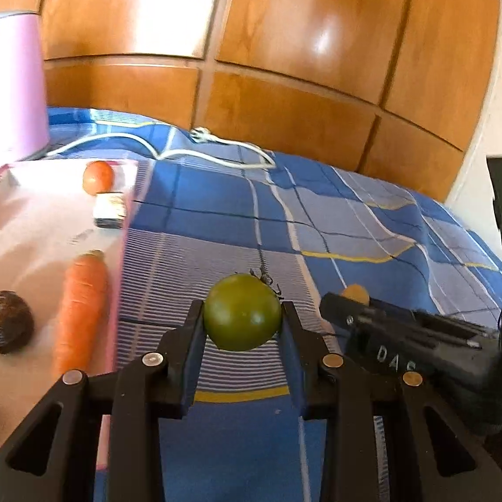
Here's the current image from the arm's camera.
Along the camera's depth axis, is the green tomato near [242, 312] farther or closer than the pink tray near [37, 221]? closer
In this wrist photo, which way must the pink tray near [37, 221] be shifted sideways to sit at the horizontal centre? right
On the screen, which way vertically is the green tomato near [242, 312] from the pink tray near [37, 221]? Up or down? down
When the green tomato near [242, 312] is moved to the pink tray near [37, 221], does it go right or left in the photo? left
